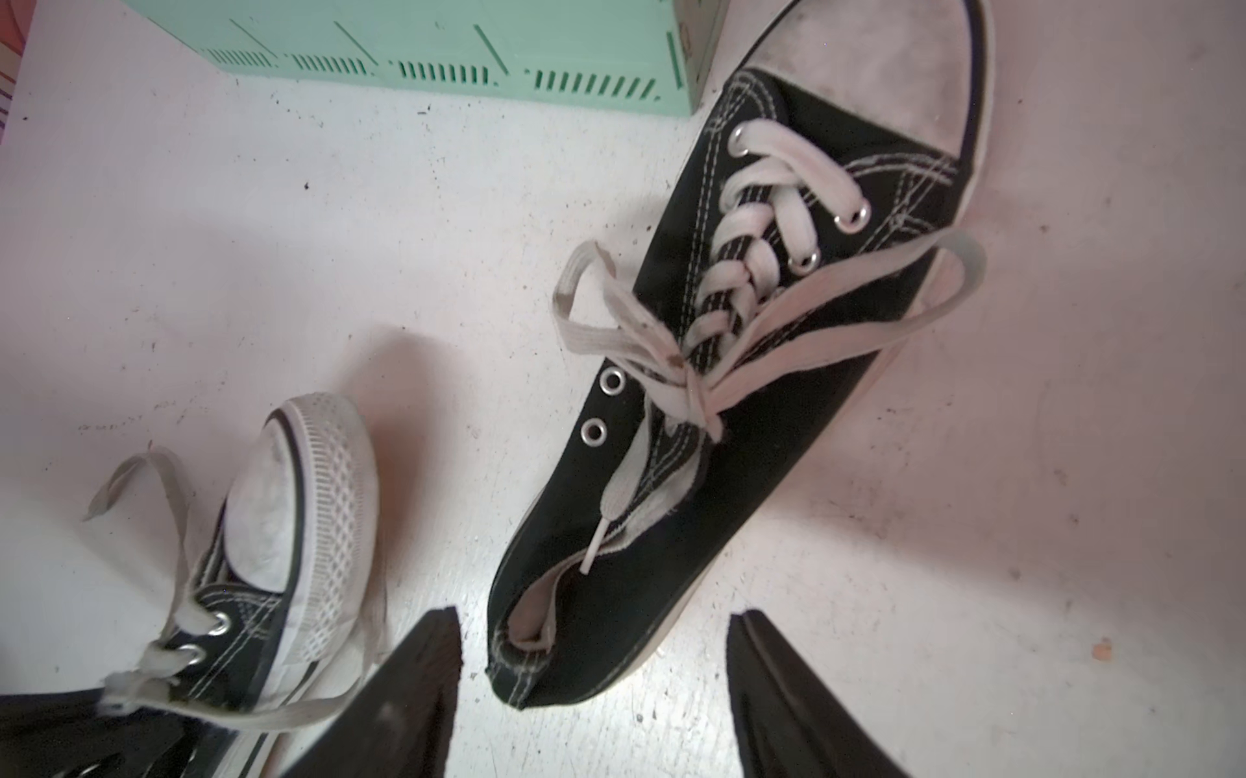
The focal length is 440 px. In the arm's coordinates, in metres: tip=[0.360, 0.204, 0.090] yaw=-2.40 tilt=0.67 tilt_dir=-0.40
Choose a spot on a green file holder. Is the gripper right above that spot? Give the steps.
Green file holder: pixel (472, 54)
Where the gripper would land: (653, 575)
Error right in the image ≈ -0.076 m
Error up in the image ≈ 0.196 m
Image right, in the arm's axes = (cos(yaw), sin(yaw)) = (cos(-2.40), sin(-2.40)) = (-0.737, -0.675)
Image up, in the arm's axes = (-sin(yaw), cos(yaw)) = (0.675, -0.737)
Move = error right × image right + error up × image up = -0.076 × (-0.737, -0.675) + 0.196 × (0.675, -0.737) = (0.188, -0.093) m
New position = tip + move = (0.360, 0.204) + (0.188, -0.093) = (0.548, 0.111) m
Distance to move = √(0.188² + (-0.093)²) = 0.210 m
Lined up (within 0.02 m)? 0.210 ≥ 0.02, so no
